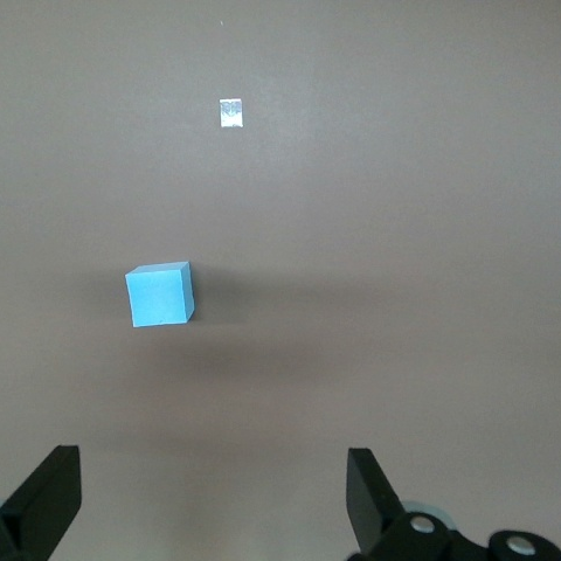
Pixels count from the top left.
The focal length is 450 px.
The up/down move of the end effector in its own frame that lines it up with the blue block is 2.1cm up.
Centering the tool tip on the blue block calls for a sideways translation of 7.9cm to the left.
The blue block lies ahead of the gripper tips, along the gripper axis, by 32.5cm.
